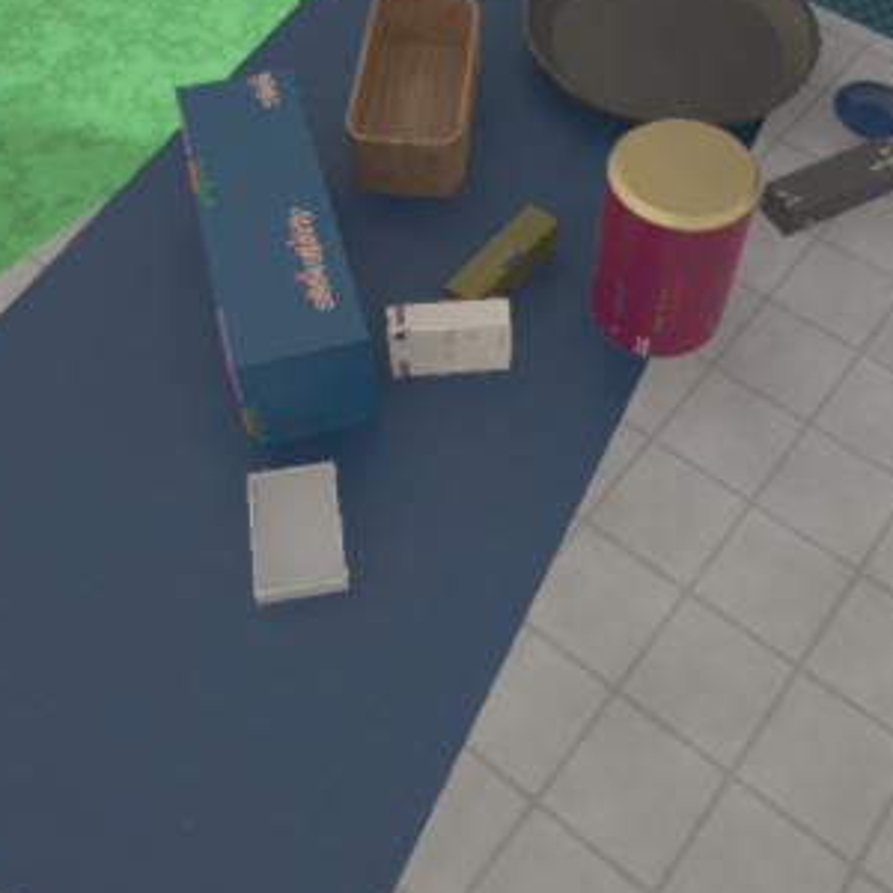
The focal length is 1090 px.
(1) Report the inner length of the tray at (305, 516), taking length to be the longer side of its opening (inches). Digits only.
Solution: 2.4
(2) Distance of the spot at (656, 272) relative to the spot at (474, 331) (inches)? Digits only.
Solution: 3.8
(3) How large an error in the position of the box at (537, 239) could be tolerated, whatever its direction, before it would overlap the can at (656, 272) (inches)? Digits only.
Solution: 1.3
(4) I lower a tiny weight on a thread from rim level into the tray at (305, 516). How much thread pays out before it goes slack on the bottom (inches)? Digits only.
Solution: 0.3
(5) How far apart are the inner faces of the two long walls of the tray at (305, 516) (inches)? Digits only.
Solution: 1.5
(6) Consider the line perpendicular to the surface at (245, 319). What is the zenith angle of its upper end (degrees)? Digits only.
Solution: 0
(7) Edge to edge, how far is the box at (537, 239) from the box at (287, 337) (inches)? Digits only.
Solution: 1.9
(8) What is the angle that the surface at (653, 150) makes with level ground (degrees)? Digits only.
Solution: 0
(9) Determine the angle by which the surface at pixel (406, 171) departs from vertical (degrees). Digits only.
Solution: 0
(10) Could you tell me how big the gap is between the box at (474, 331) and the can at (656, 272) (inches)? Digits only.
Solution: 2.0
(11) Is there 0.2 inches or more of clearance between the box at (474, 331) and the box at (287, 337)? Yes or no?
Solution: Yes
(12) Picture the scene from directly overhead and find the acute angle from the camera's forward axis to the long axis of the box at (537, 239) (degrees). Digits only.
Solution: 41
